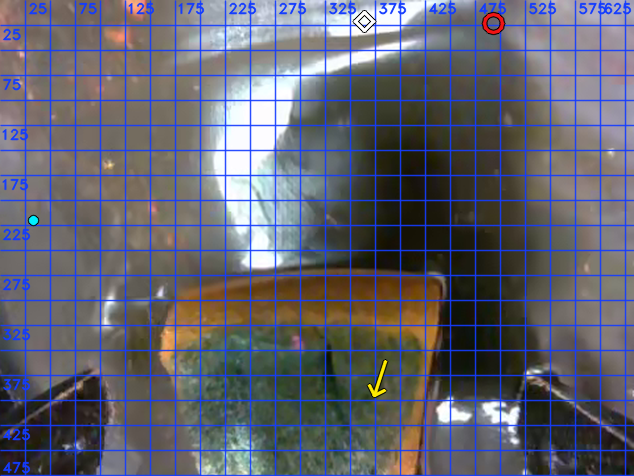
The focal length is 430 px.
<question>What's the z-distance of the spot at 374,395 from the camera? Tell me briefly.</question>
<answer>About 8.1 centimetres from the camera.</answer>
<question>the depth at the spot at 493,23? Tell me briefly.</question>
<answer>It's 7.9 centimetres away.</answer>
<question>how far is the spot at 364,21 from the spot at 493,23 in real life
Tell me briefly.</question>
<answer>Just about 2.4 centimetres.</answer>
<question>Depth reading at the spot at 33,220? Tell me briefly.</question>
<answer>Looks like 9.7 centimetres.</answer>
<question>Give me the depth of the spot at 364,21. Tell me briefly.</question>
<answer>Depth: 8.2 centimetres.</answer>
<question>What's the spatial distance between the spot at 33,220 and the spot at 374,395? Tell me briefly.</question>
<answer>Around 8.5 centimetres.</answer>
